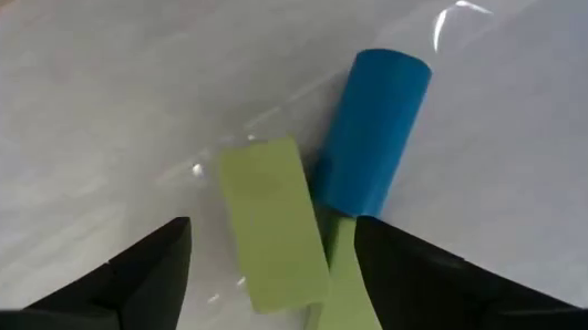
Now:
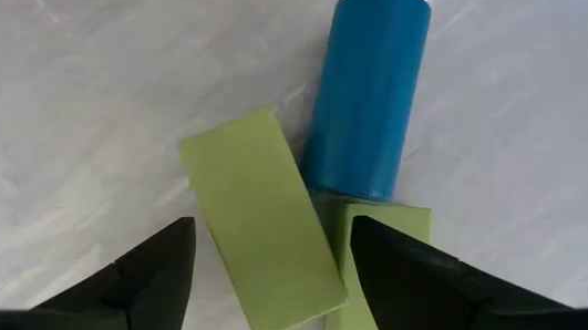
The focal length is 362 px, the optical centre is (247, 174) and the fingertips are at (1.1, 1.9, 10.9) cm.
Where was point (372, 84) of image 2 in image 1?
[374, 128]
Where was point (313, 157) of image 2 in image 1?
[321, 179]
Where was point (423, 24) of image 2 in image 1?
[423, 84]
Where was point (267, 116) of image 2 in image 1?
[289, 144]
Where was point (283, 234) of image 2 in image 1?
[288, 237]
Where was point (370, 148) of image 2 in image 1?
[366, 178]
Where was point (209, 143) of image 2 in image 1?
[239, 161]
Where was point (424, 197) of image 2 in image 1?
[405, 219]
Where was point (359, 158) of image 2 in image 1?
[356, 185]
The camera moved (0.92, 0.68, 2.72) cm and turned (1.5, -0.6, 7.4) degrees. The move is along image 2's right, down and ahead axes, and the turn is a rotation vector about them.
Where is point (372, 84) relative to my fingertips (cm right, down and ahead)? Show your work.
In image 1: (374, 128)
Lens distortion: small
Without the rotation = (374, 128) rotated by (-1.5, 0.6, -7.4) degrees = (371, 121)
Parallax in y = 121 − 84 = 37 px
Pixels from centre = 121 − 174 = -53 px
Depth = (focal length × move down − pixels from centre × move ahead) ÷ parallax = (362 × 0.68 − (-53) × 2.72) ÷ 37 = (246.16 − (-144.16)) ÷ 37 = 390.32 ÷ 37 = 10.5 cm
Right of the camera = (x − centre x) × depth ÷ focal length = (372 − 247) × 10.5 ÷ 362 = 3.6 cm
Down from the camera = (y − centre y) × depth ÷ focal length = (84 − 174) × 10.5 ÷ 362 = -2.6 cm
Offset = (right, down, depth) − fingertips = (3.6, -2.6, 10.5) − (1.1, 1.9, 10.9) = (2.5, -4.5, -0.4) cm
Between the fingers? no
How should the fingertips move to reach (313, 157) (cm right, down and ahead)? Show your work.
In image 1: (321, 179)
Lens distortion: small
Without the rotation = (321, 179) rotated by (-1.5, 0.6, -7.4) degrees = (326, 179)
Parallax in y = 179 − 157 = 22 px
Pixels from centre = 179 − 174 = 5 px
Depth = (focal length × move down − pixels from centre × move ahead) ÷ parallax = (362 × 0.68 − 5 × 2.72) ÷ 22 = (246.16 − 13.6) ÷ 22 = 232.56 ÷ 22 = 10.6 cm
Right of the camera = (x − centre x) × depth ÷ focal length = (313 − 247) × 10.6 ÷ 362 = 1.9 cm
Down from the camera = (y − centre y) × depth ÷ focal length = (157 − 174) × 10.6 ÷ 362 = -0.5 cm
Offset = (right, down, depth) − fingertips = (1.9, -0.5, 10.6) − (1.1, 1.9, 10.9) = (0.8, -2.4, -0.3) cm
Between the fingers? no
